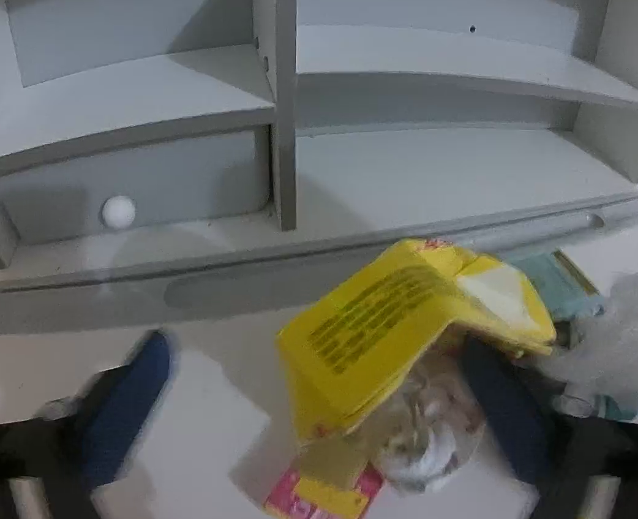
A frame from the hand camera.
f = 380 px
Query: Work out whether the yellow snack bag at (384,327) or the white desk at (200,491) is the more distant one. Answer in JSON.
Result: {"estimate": "white desk"}
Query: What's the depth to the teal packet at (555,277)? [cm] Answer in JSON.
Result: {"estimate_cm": 21.4}
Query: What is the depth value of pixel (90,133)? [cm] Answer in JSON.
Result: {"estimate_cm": 19.5}
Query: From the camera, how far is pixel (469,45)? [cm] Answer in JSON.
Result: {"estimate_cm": 30.2}
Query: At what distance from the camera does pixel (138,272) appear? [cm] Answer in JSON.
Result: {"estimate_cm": 25.5}
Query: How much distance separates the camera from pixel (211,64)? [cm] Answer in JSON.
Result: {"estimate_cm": 26.7}
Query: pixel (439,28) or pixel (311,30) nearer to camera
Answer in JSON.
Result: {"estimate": "pixel (311,30)"}
